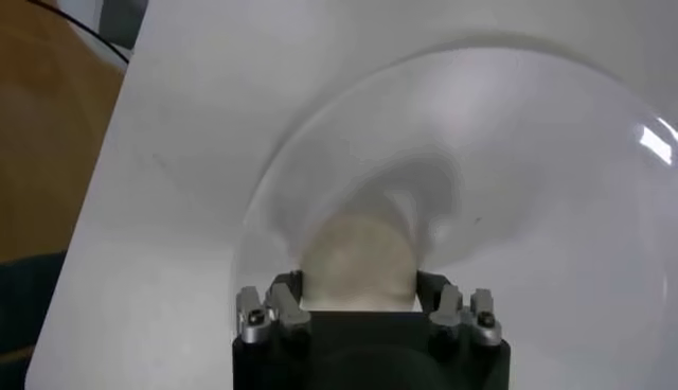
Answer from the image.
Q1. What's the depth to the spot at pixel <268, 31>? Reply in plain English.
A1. The spot at pixel <268, 31> appears at a camera distance of 0.243 m.

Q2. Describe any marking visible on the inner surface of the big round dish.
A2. There is a tiny dark speck on its otherwise plain, glossy surface.

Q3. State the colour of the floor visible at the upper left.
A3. The floor there is brown.

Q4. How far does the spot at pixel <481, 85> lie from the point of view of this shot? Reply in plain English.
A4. Measured from the camera, the spot at pixel <481, 85> is 0.219 m away.

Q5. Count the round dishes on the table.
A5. Just one.

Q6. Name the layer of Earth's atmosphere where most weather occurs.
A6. Most weather occurs in the troposphere.

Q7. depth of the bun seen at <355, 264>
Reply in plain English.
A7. The bun seen at <355, 264> appears at a camera distance of 0.235 m.

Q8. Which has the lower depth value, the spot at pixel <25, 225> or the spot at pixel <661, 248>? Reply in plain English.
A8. Looking at the spot at pixel <25, 225> and the spot at pixel <661, 248>, the camera sits closer to the spot at pixel <661, 248>.

